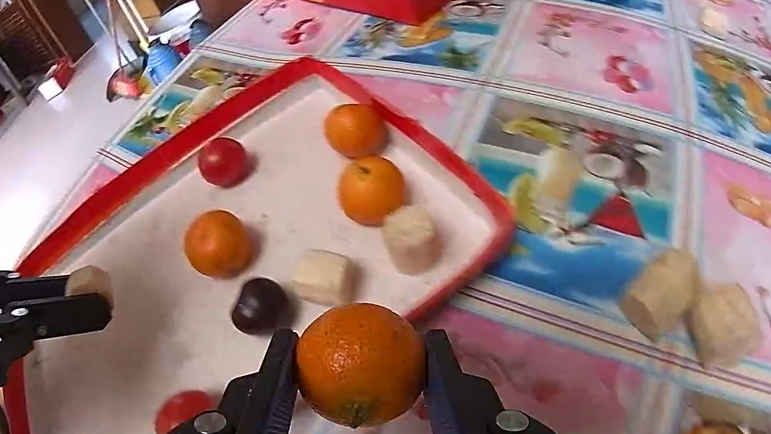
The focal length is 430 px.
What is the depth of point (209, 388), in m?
0.196
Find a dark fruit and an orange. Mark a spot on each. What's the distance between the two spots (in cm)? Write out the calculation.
Dark fruit: at (262, 309), depth ≈ 19.1 cm
Orange: at (359, 359), depth ≈ 10.0 cm
Offset in the image plane ≈ 4.4 cm
Depth offset = 19.1 - 10.0 = 9.1 cm
Distance = √(offset in the image plane² + depth offset²) = √(4.4² + 9.1²) = 10.1 cm
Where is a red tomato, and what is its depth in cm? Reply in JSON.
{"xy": [223, 161], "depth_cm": 25.9}
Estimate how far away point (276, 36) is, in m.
0.385
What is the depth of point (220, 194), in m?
0.272
